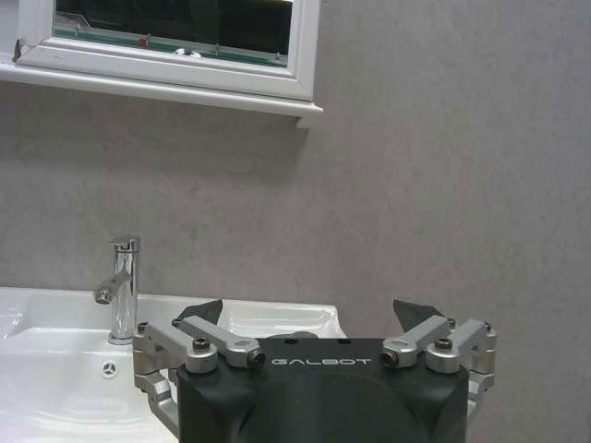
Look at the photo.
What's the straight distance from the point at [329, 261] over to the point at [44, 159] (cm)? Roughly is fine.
59
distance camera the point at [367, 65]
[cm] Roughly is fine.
75
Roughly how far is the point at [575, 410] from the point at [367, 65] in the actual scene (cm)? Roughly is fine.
94
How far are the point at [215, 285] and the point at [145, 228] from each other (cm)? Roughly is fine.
18
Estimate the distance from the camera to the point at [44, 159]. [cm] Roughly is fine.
68
